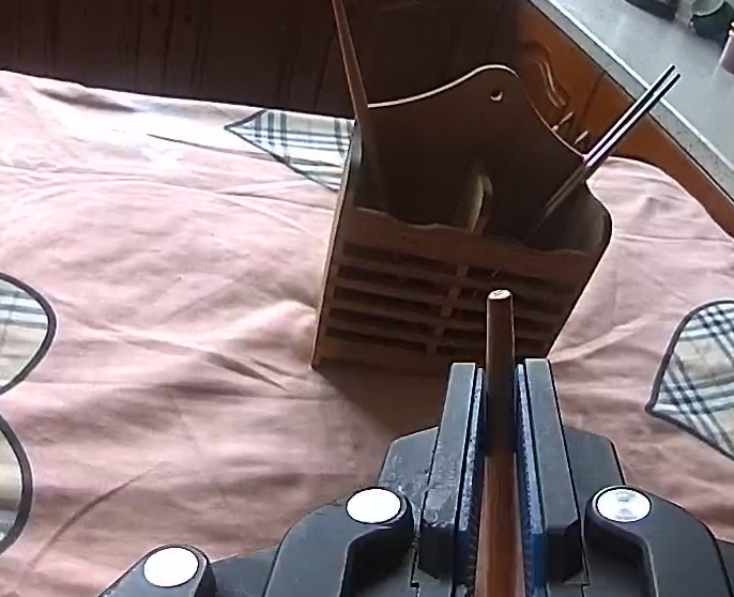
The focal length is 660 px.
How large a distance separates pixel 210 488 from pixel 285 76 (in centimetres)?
122.8

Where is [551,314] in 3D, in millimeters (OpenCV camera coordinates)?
(107, 10, 377)

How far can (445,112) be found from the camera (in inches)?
14.25

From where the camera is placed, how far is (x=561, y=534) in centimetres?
7.5

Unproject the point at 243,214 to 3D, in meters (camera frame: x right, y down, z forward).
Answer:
(-0.095, -0.062, 0.495)

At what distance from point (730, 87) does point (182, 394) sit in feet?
3.52

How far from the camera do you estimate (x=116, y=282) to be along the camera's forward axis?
41.3 cm

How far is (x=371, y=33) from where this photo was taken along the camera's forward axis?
1.35 metres

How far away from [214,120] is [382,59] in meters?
0.89

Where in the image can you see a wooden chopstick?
[500, 537]

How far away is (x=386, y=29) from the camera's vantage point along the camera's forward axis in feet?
4.42

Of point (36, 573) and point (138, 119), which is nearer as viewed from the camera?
point (36, 573)

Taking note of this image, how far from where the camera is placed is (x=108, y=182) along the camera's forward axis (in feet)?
1.59

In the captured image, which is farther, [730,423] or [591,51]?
[591,51]

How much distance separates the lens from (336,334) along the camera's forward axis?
0.39m

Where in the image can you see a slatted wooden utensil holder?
(455,270)

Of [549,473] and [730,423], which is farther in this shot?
[730,423]

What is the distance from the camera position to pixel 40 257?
40.7 centimetres

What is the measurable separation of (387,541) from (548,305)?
0.31 meters
